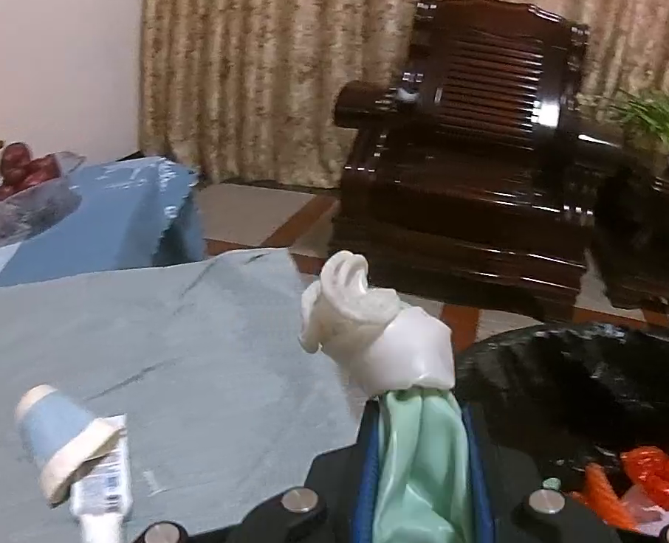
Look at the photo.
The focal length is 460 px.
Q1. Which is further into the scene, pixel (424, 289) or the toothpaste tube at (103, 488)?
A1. pixel (424, 289)

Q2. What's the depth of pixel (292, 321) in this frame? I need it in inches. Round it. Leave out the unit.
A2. 17

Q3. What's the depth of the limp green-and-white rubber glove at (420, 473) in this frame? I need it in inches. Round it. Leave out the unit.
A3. 4

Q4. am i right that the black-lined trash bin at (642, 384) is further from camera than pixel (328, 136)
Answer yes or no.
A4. no

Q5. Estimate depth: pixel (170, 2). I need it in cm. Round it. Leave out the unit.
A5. 206

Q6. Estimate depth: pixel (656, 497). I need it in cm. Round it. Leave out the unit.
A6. 28

